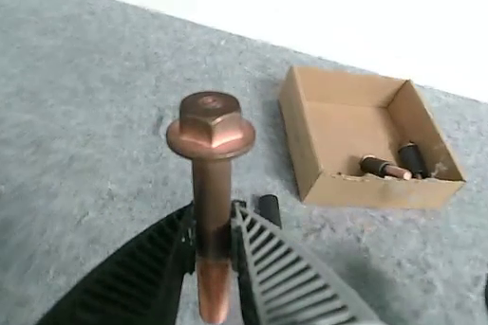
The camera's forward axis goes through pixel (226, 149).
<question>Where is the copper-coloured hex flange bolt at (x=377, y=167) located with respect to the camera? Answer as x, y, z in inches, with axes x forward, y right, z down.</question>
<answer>15.9, 5.6, 0.7</answer>
